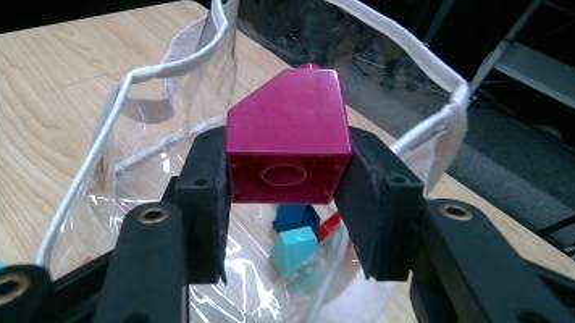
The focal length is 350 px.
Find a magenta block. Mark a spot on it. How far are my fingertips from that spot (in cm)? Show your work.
Where the fingertips would meet: pixel (282, 150), depth ≈ 11.2 cm
Magenta block: pixel (288, 136), depth ≈ 8.0 cm
Forward = object depth - fingertip depth = 8.0 - 11.2 = -3.2 cm
Right of the fingertips ≈ -0.1 cm
Down from the fingertips ≈ -0.5 cm
Total distance = √(forward² + right² + down²) = √((-3.2)² + (-0.1)² + (-0.5)²) = 3.2 cm
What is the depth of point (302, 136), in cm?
8.0
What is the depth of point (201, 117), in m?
0.41
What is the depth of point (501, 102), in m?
1.90
